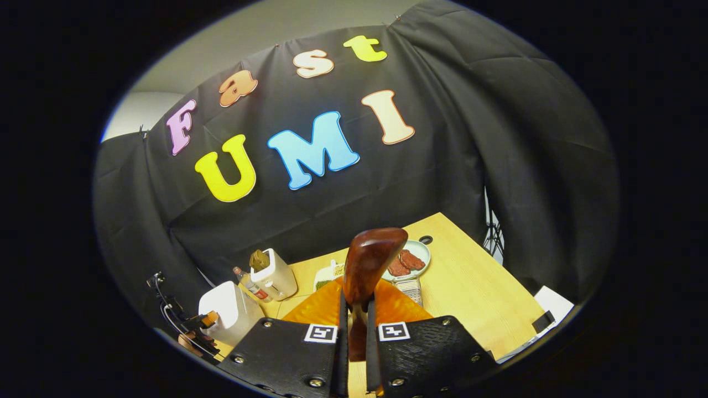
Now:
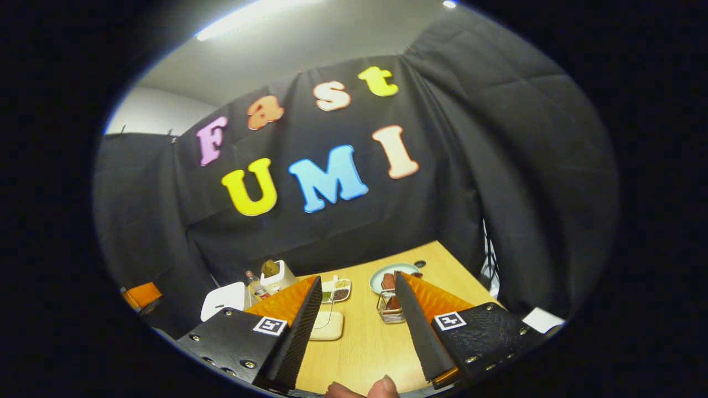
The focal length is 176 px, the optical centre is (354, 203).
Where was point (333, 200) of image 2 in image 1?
[320, 173]
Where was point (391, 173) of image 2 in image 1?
[385, 139]
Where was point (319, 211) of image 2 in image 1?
[306, 187]
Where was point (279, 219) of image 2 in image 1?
[261, 202]
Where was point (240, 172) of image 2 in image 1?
[213, 155]
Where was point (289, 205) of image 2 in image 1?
[271, 184]
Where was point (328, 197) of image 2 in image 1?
[315, 170]
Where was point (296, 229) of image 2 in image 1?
[282, 210]
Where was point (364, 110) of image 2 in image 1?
[350, 76]
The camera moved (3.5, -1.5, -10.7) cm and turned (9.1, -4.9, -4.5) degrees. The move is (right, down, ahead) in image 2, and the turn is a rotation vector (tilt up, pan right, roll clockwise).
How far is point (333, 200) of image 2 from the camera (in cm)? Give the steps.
Same point in image 1: (320, 173)
Lens distortion: small
Corrected for the turn = (320, 173) rotated by (-9.1, 4.9, 4.5) degrees = (337, 200)
Disparity in x = 337 - 333 = 4 px, too small to triangulate
Estimated depth ≈ 92.6 cm
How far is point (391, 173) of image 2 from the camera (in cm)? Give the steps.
Same point in image 1: (385, 139)
Lens distortion: too large to triangulate
Estimated depth ≈ 90.9 cm
